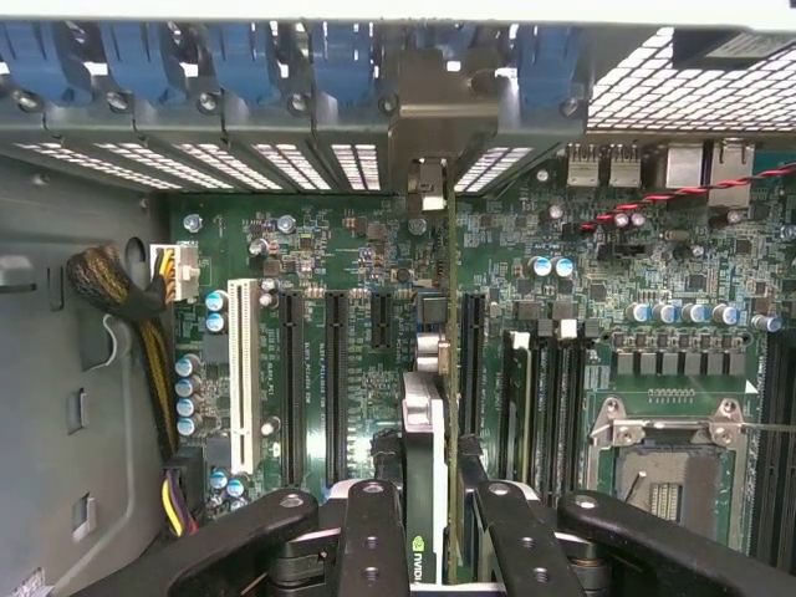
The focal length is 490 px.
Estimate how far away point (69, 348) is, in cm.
16.2
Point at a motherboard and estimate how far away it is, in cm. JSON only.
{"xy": [612, 336], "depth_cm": 22.5}
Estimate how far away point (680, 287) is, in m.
0.223
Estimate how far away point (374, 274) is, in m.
0.221
